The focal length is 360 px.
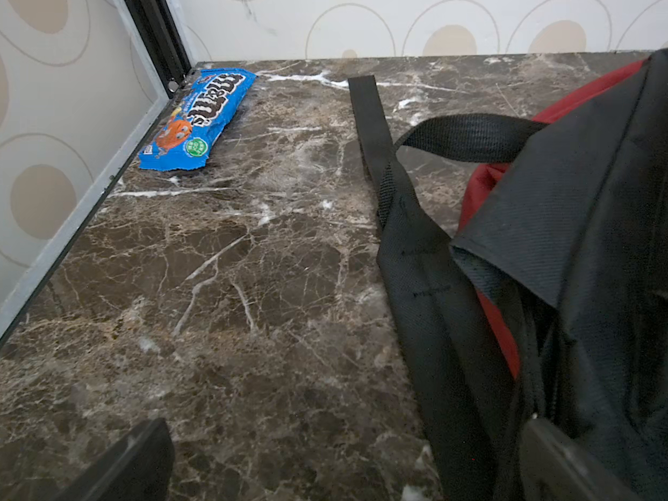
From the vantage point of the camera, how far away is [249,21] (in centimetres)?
39.3

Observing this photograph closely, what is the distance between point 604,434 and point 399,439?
80 millimetres

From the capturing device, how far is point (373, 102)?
32.0cm

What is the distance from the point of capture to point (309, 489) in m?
0.158

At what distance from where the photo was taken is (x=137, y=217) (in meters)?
0.265

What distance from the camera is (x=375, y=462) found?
160mm

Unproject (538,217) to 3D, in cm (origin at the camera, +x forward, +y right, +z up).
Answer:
(14.2, 8.2, 1.3)

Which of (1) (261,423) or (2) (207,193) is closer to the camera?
(1) (261,423)

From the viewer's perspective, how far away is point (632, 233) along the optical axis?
142 millimetres

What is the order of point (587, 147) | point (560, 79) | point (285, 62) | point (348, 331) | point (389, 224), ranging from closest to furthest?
point (587, 147) < point (348, 331) < point (389, 224) < point (560, 79) < point (285, 62)

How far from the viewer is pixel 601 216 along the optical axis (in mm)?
143

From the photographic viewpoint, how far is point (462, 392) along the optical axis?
0.167 m

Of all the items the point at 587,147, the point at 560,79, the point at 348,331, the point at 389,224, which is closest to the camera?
the point at 587,147

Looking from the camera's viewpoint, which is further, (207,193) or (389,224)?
(207,193)

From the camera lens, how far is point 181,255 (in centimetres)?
24.0

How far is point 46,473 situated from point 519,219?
0.233 m

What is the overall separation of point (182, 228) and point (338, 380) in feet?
0.493

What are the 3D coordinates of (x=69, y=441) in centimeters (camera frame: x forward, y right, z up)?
(18.0, -12.6, -8.5)

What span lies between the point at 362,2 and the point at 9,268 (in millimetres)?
387

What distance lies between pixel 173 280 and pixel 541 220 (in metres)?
0.204

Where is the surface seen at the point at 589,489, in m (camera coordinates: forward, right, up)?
(0.070, 0.049, -0.042)

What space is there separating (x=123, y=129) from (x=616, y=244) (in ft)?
1.384

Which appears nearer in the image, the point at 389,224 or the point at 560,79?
the point at 389,224
